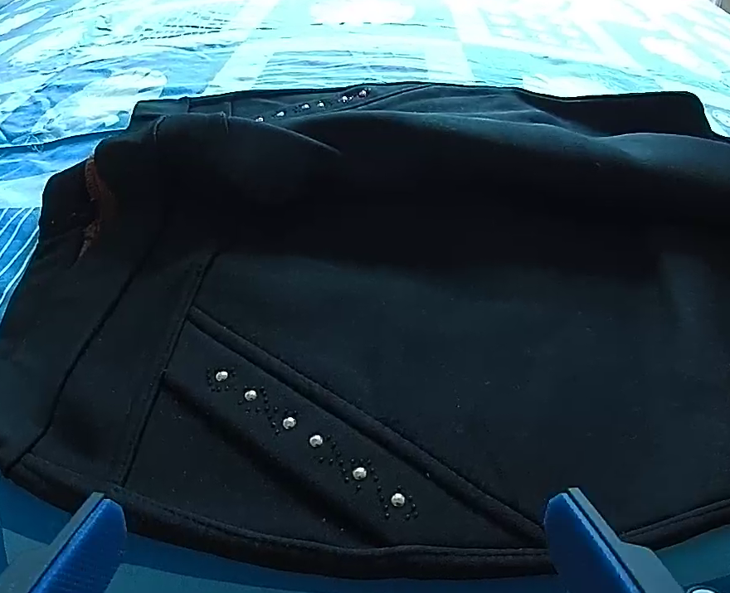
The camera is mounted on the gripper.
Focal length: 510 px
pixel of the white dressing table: not in this picture
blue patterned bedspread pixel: column 252, row 38
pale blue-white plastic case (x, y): no pale blue-white plastic case in this image
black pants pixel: column 461, row 330
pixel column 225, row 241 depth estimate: 231 millimetres
